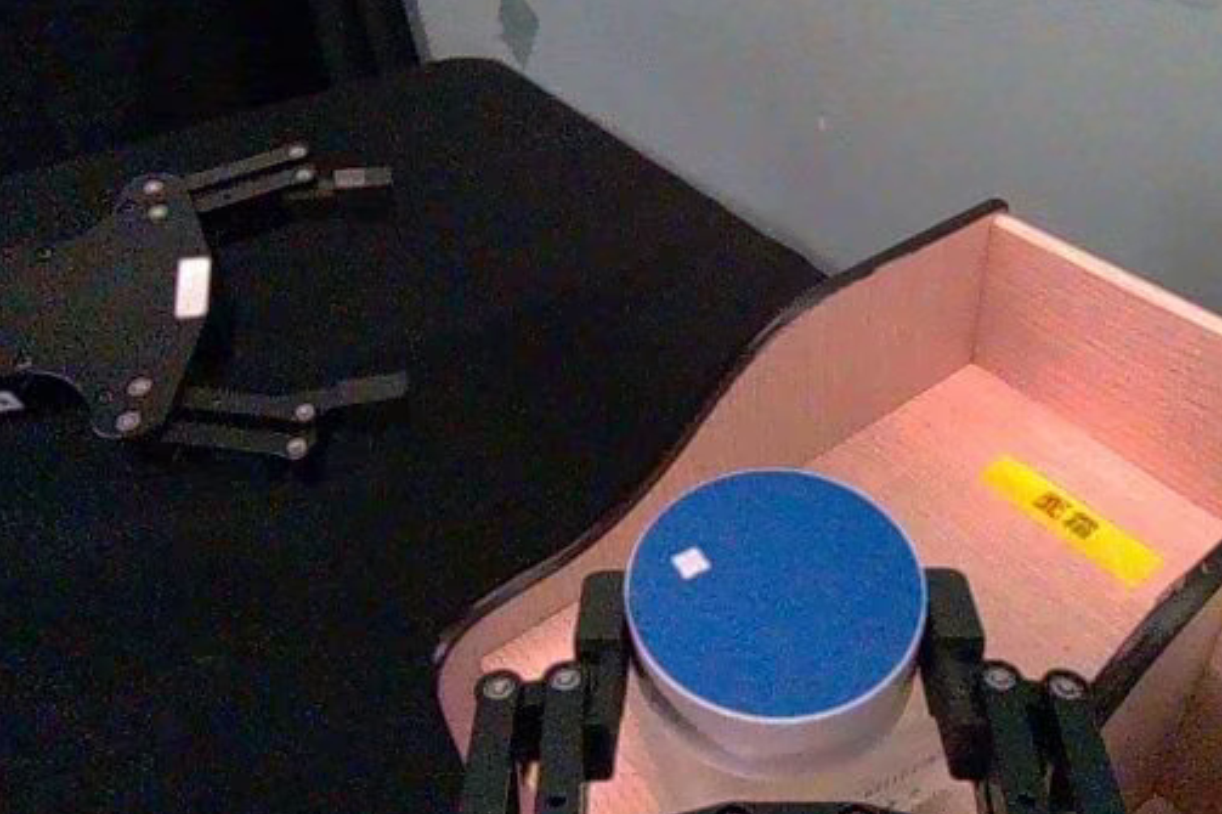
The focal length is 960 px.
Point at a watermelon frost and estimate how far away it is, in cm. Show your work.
Position in the image: (773, 615)
Edges: (625, 614), (926, 614)
Apparent size = 926 - 625 = 301 px
True size ≈ 4.6 cm
Distance from the camera = focal length * true size / apparent size = 960 * 4.6 / 301 = 14.7 cm
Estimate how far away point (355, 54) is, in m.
0.87
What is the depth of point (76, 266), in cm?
26.4
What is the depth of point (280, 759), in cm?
29.4
